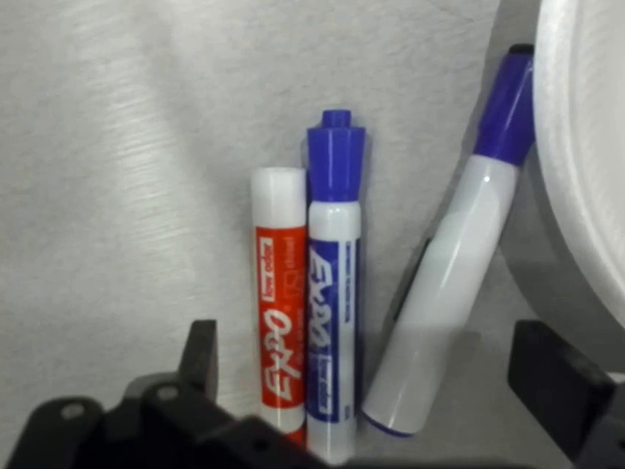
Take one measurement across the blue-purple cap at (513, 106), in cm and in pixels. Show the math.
Real size: about 3.3 cm
Opposite edges: (498, 160), (532, 46)
Apparent size = sqrt((532 - 498)^2 + (160 - 46)^2) = 119 px
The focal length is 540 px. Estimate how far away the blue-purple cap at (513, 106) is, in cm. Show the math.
Distance = focal length * real size / apparent size = 540 * 3.3 / 119 = 15.0 cm
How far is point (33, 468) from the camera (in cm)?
9.3
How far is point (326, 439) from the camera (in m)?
0.193
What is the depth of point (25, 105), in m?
0.193
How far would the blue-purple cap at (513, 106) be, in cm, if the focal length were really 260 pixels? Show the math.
Distance = focal length * real size / apparent size = 260 * 3.3 / 119 = 7.2 cm
